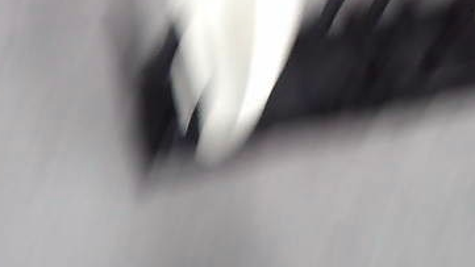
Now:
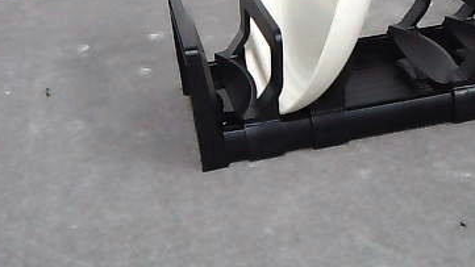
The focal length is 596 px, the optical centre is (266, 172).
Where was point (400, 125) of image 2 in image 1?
[306, 131]
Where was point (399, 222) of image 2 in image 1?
[292, 231]
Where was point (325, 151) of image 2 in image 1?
[246, 155]
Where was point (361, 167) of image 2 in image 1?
[271, 174]
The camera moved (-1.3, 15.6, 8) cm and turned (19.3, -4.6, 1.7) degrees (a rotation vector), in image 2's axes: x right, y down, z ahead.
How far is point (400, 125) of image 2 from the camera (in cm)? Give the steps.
In image 1: (306, 131)
Lens distortion: small
Corrected for the turn = (306, 131) rotated by (-19.3, 4.6, -1.7) degrees = (359, 334)
Shift in y = 334 - 125 = 209 px
Pixels from centre = 334 - 172 = 162 px
Depth = (focal length × move down - pixels from centre × move ahead) / shift = (596 × 15.6 - 162 × 8) / 209 = (9297.6 - 1296) / 209 = 8001.6 / 209 = 38.3 cm
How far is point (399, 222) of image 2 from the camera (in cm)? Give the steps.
In image 1: (292, 231)
Lens distortion: small
Corrected for the turn = (292, 231) rotated by (-19.3, 4.6, -1.7) degrees = (351, 449)
Shift in y = 449 - 222 = 227 px
Pixels from centre = 449 - 172 = 277 px
Depth = (focal length × move down - pixels from centre × move ahead) / shift = (596 × 15.6 - 277 × 8) / 227 = (9297.6 - 2216) / 227 = 7081.6 / 227 = 31.2 cm
